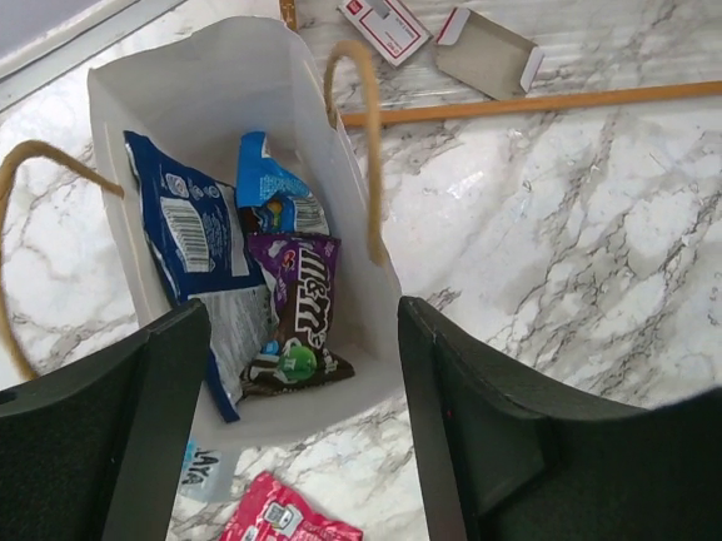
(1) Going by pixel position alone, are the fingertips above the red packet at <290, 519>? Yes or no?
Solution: Yes.
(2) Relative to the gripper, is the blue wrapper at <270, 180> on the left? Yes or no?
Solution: Yes
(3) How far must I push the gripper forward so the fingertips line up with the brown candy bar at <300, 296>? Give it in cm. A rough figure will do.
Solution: 8 cm or so.
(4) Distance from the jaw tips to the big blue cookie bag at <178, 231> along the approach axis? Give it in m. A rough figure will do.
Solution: About 0.07 m.
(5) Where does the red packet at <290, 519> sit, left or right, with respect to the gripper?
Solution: For the red packet at <290, 519>, it's left.
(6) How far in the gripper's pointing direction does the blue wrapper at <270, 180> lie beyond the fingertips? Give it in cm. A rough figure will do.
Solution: 13 cm or so.
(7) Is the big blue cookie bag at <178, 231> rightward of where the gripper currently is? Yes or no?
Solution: No
